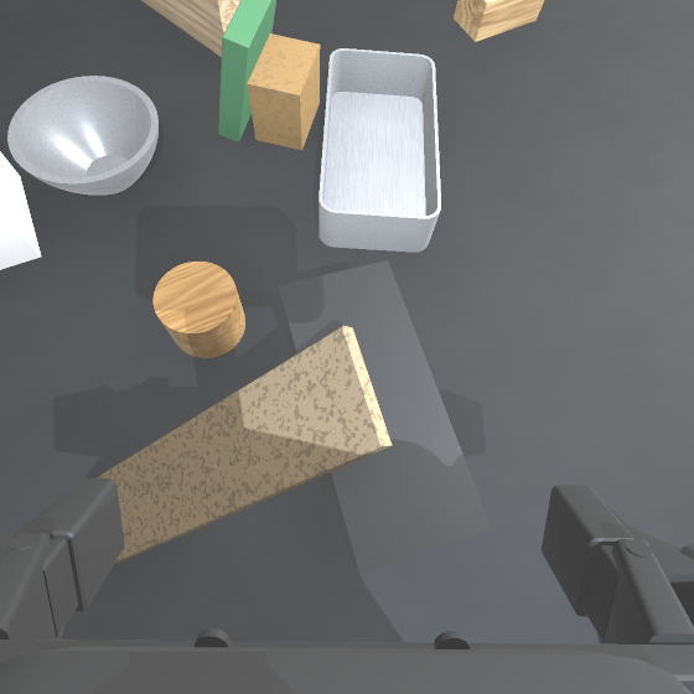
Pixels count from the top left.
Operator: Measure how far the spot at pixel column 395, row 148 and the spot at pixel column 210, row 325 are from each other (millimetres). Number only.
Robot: 208
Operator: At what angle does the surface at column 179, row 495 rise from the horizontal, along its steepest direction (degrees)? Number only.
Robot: 41
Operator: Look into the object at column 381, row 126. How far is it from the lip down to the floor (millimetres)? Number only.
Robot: 35
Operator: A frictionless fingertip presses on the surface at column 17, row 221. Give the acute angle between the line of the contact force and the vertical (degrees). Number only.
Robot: 90
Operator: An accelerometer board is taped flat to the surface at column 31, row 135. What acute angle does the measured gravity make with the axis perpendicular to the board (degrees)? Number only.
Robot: 65
